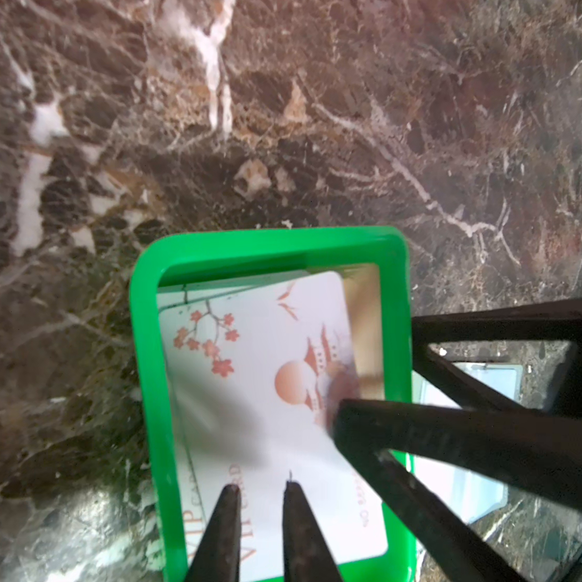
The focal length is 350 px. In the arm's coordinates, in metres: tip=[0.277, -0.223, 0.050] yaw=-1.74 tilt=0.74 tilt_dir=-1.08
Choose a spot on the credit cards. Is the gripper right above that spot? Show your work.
Credit cards: at (256, 389)
Spot straight below the gripper: (235, 487)
Offset right in the picture ≈ 0.006 m
Offset up in the picture ≈ 0.026 m
Picture right, in the arm's axes = (cos(yaw), sin(yaw)) = (cos(-1.74), sin(-1.74)) = (-0.168, -0.986)
Picture up, in the arm's axes = (-sin(yaw), cos(yaw)) = (0.986, -0.168)
Move = offset right × picture right + offset up × picture up = 0.006 × (-0.168, -0.986) + 0.026 × (0.986, -0.168) = (0.025, -0.010) m
Goal = tip + move = (0.277, -0.223) + (0.025, -0.010) = (0.302, -0.233) m
Distance to move = √(0.025² + (-0.010)²) = 0.027 m
Lined up (within 0.02 m)? 0.027 ≥ 0.02, so no
